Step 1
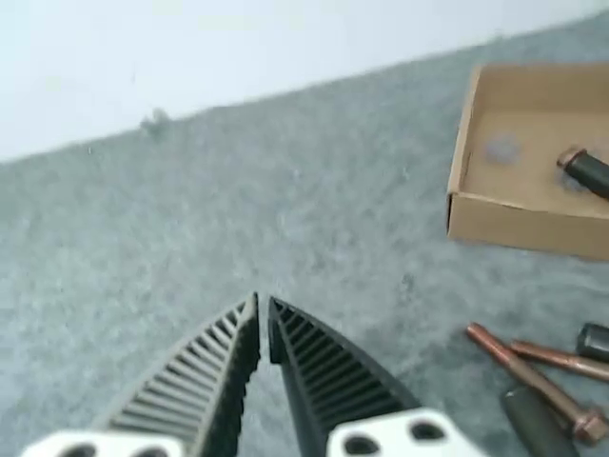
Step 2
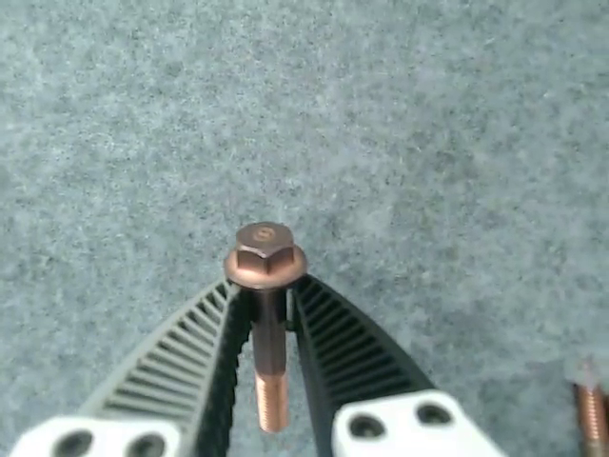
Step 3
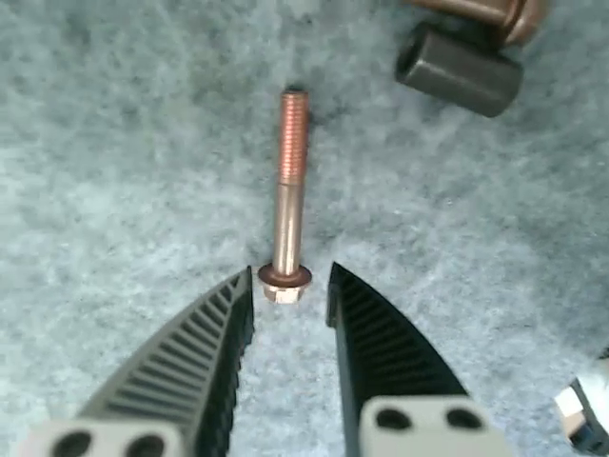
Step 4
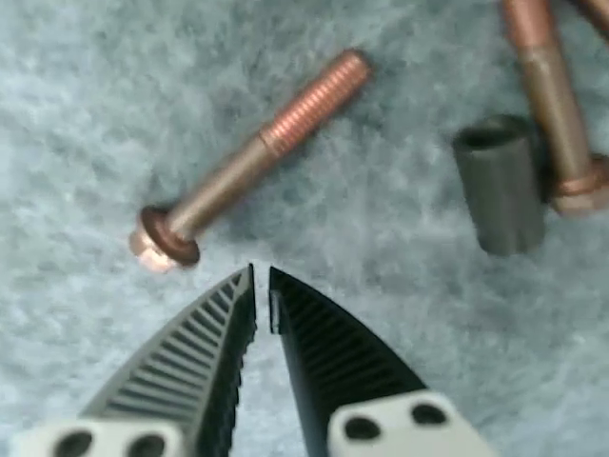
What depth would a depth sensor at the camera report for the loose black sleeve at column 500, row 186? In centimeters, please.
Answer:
10.8 centimeters
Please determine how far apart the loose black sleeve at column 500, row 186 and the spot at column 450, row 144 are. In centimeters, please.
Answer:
1.8 centimeters
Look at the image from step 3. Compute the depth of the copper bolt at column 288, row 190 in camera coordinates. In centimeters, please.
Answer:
14.9 centimeters
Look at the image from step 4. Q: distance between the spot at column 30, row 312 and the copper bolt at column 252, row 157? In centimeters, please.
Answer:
9.1 centimeters
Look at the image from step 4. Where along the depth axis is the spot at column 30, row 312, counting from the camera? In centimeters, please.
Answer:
13.8 centimeters
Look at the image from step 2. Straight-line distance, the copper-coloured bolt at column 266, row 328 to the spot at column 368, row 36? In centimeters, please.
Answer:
14.7 centimeters
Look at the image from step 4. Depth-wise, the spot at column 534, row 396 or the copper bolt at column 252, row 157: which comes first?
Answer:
the copper bolt at column 252, row 157
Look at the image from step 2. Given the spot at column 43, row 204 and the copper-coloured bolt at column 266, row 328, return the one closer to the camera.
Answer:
the copper-coloured bolt at column 266, row 328
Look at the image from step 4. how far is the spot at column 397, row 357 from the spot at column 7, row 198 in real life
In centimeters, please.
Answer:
11.1 centimeters
